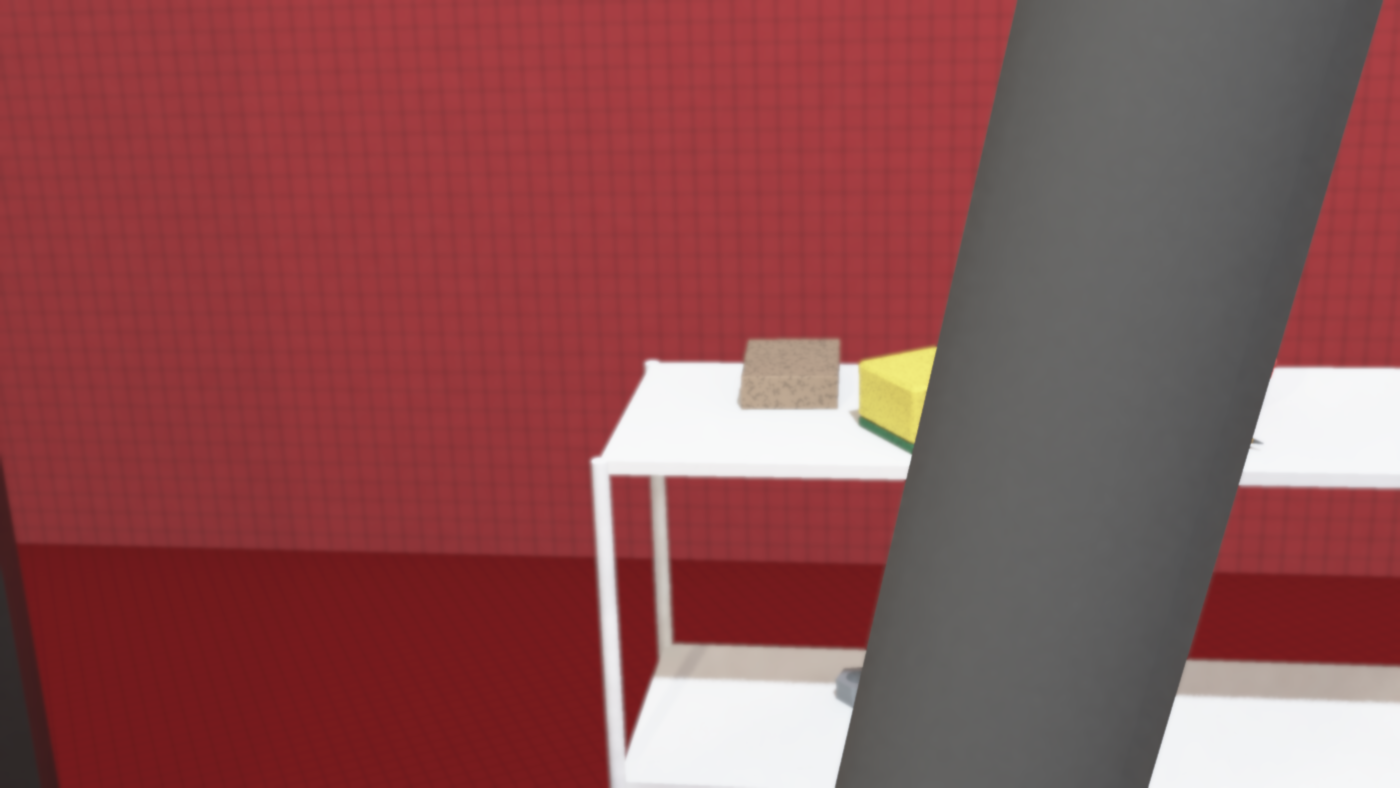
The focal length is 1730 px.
Measure the spot at [836, 731] to the spot at [843, 396], straight line. (in m) Roughly is fine.
Answer:
They're about 0.2 metres apart.
camera distance: the spot at [979, 102] less than the spot at [836, 731]? Write 1 for yes and 0 for no.
Answer:
0
I want to know how far the spot at [843, 396] is from the camera. (in m) Roughly is fine.
Answer:
Maybe 1.0 metres.
